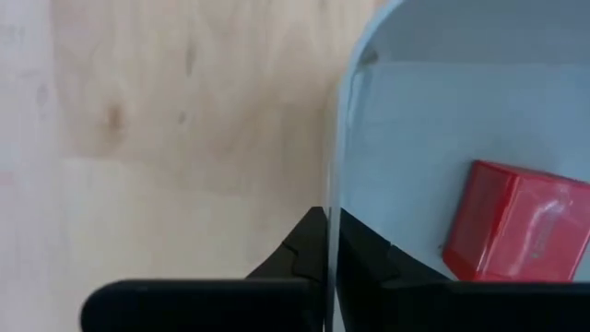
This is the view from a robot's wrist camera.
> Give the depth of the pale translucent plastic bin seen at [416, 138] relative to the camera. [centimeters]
14.4 centimeters
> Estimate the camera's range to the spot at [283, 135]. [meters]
0.144 meters
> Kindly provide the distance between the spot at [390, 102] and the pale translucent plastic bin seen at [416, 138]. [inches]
0.9 inches
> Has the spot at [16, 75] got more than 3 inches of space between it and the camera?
yes
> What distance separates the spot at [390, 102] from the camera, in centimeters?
14.0 centimeters
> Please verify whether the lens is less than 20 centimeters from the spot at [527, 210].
yes
